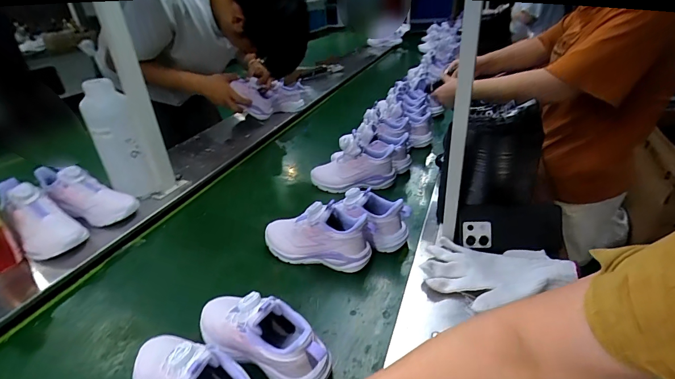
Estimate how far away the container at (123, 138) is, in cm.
79.4
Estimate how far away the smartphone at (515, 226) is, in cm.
58.5
